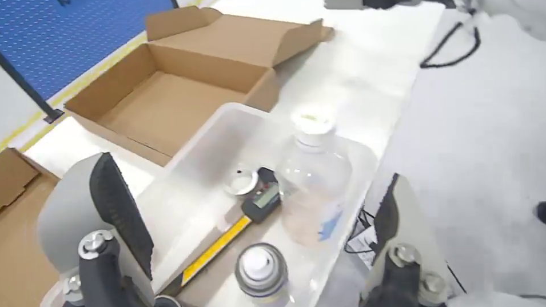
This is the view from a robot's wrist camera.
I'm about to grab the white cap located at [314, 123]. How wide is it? 2.9 centimeters.
